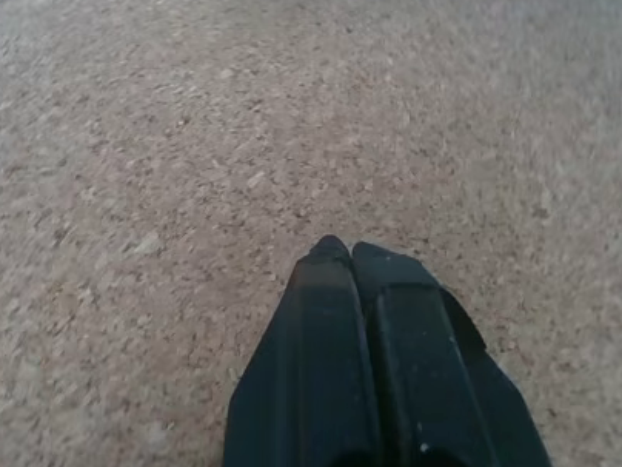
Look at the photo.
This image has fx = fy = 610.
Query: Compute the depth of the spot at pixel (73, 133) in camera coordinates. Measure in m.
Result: About 0.130 m.
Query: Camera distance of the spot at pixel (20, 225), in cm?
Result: Its depth is about 11.3 cm.
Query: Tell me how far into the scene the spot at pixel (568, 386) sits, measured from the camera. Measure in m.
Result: 0.096 m from the camera.
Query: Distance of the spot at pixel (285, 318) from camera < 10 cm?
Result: yes
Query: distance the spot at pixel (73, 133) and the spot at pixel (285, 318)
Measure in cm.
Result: About 7.7 cm.
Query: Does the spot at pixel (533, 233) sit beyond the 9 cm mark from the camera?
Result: yes
